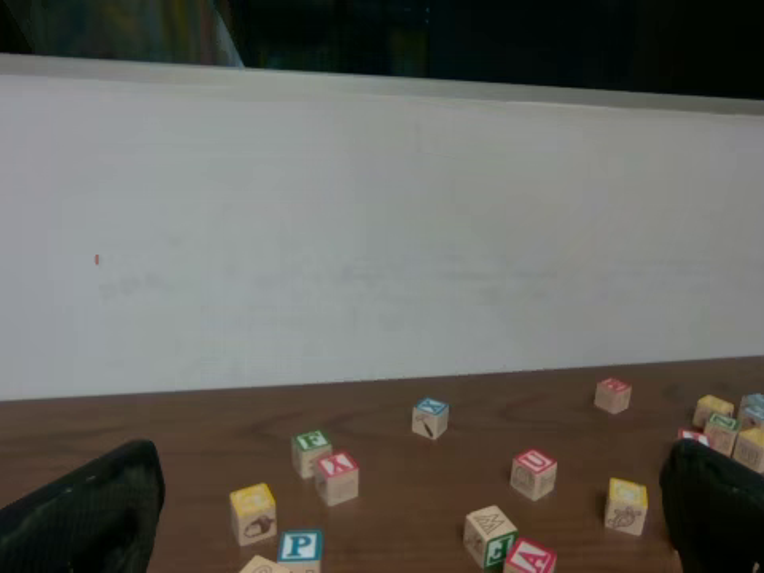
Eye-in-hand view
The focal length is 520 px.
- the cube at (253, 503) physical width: 31mm
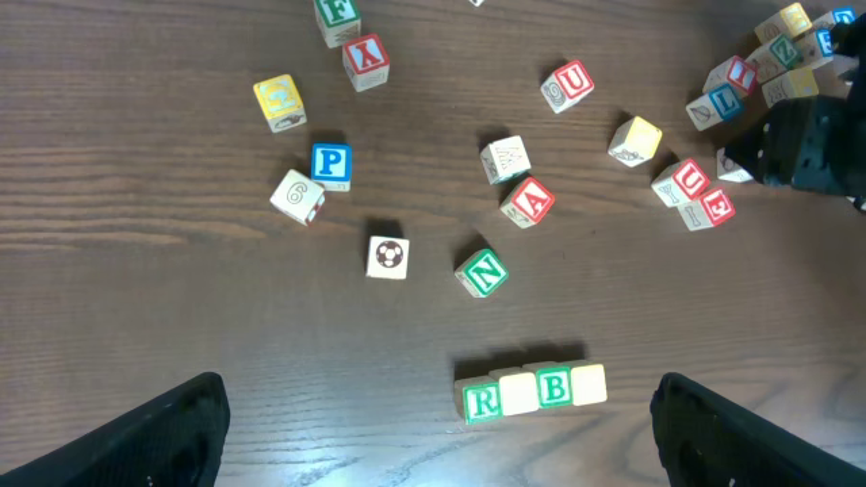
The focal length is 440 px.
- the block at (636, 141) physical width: 39mm
